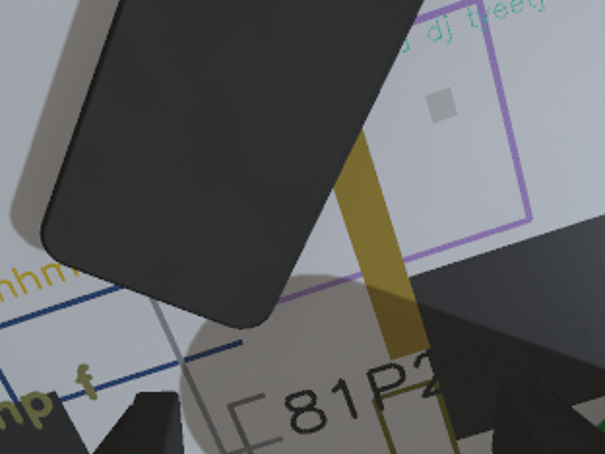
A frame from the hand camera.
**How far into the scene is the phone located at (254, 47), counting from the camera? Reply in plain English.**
Roughly 0.151 m from the viewpoint.

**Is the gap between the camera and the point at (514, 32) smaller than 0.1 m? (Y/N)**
N.

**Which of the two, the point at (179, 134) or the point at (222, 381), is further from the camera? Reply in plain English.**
The point at (222, 381) is deeper.

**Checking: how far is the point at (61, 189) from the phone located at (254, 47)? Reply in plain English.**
About 0.066 m, straight-line.

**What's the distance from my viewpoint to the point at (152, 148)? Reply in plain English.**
0.159 m, roughly.

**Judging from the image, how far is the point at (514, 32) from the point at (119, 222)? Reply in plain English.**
Roughly 0.122 m in a straight line.

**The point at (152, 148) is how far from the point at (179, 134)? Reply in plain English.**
I get 0.008 m.

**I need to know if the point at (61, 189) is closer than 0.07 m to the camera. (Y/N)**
N.

